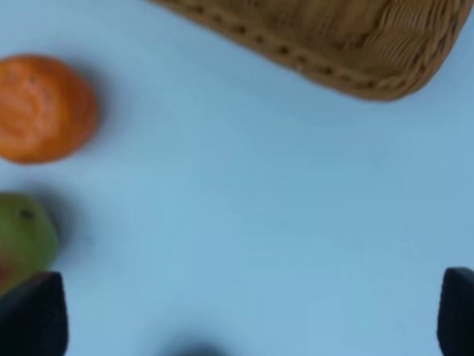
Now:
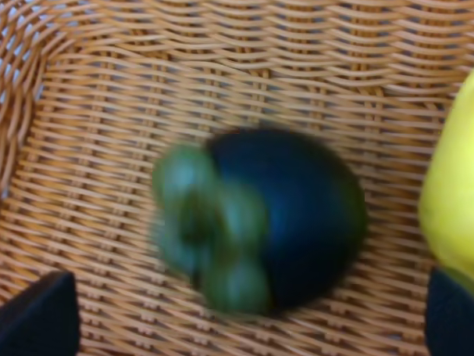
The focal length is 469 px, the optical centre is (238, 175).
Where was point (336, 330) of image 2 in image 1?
out of view
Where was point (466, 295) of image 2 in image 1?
on the gripper
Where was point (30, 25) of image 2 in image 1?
out of view
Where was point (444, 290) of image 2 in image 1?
on the gripper
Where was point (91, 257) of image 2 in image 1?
out of view
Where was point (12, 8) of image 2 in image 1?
out of view
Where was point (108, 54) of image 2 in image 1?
out of view
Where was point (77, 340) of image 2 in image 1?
on the gripper
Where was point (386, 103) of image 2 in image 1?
out of view
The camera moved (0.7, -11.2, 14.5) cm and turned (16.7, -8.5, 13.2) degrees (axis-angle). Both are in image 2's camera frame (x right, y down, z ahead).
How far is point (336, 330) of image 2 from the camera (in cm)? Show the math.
Match in image 1: out of view, so can't triangulate
Depth by eye ≈ 17.7 cm
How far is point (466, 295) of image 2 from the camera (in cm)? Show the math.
Match in image 1: it moves with the camera, so can't triangulate
Depth by eye ≈ 10.0 cm
